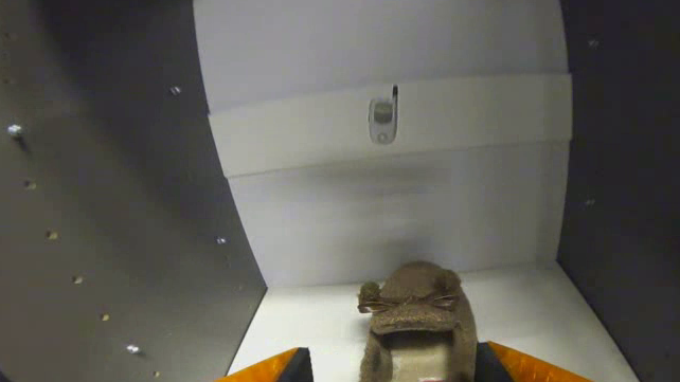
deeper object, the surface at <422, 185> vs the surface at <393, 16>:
The surface at <422, 185>.
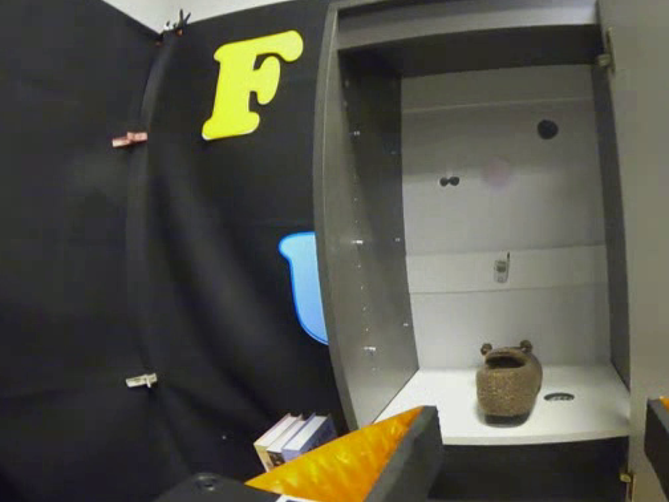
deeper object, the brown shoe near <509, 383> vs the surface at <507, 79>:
The surface at <507, 79>.
